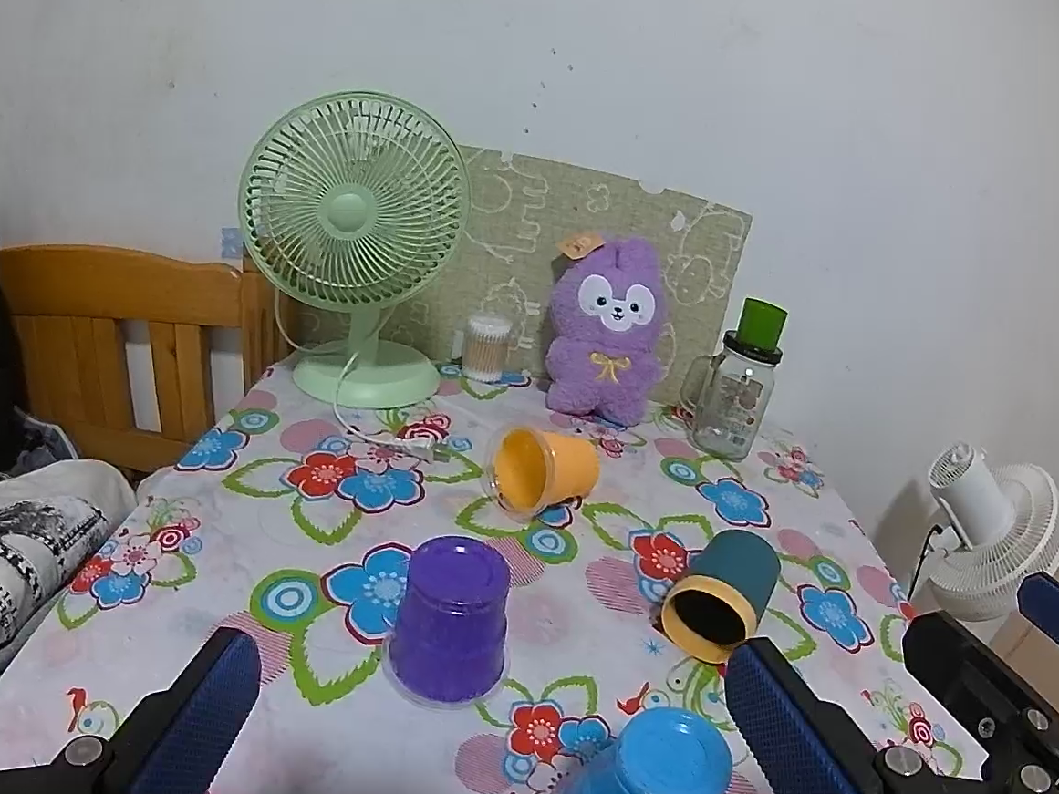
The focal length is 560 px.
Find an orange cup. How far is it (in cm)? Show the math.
Position in the image: (542, 464)
Edges: (492, 463), (594, 487)
Size in pixels = √((594 − 492)² + (487 − 463)²) = 105 px
Actual size ≈ 9.2 cm
Depth = focal length × actual size ÷ size in pixels = 560 × 9.2 ÷ 105 = 49.1 cm
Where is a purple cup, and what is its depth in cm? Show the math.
Position in the image: (451, 614)
Edges: (397, 615), (506, 625)
Size in pixels = √((506 − 397)² + (625 − 615)²) = 109 px
Actual size ≈ 5.8 cm
Depth = focal length × actual size ÷ size in pixels = 560 × 5.8 ÷ 109 = 29.8 cm
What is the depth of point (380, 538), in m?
0.420
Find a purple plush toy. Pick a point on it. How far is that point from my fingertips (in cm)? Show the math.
Where the fingertips would meet: pixel (487, 618), depth ≈ 13.1 cm
Purple plush toy: pixel (607, 333), depth ≈ 61.9 cm
Ahead = object depth − fingertip depth = 61.9 − 13.1 = 48.8 cm
Right of the fingertips ≈ 13.5 cm
Down from the fingertips ≈ -19.4 cm
Total distance = √(ahead² + right² + down²) = √(48.8² + 13.5² + (-19.4)²) = 54.2 cm
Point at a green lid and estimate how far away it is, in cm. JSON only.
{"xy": [762, 324], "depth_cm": 56.0}
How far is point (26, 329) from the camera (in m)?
0.690
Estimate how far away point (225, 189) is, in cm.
62.6
